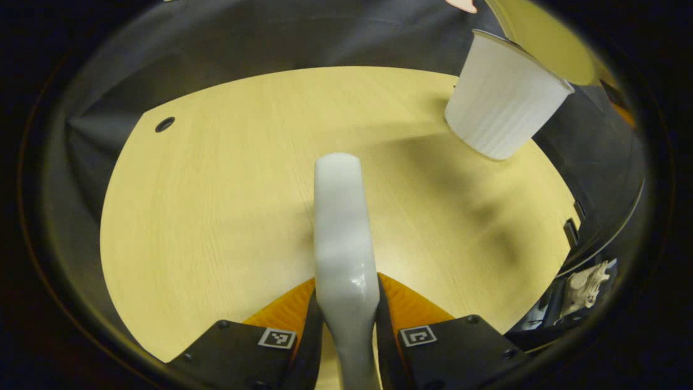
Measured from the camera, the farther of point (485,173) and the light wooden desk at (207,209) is point (485,173).
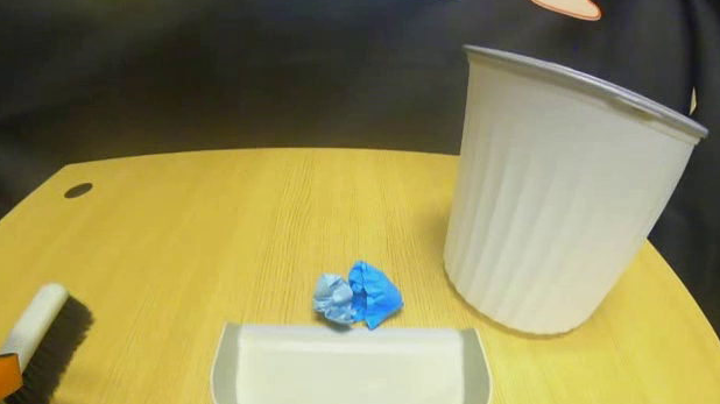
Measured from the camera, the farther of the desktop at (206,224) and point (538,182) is the desktop at (206,224).
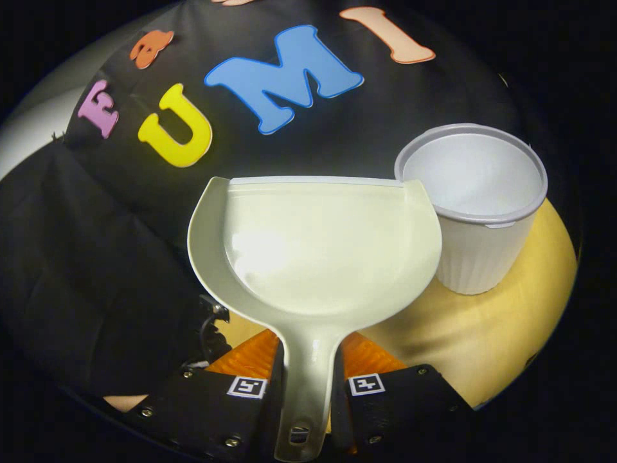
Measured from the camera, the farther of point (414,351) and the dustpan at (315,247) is point (414,351).
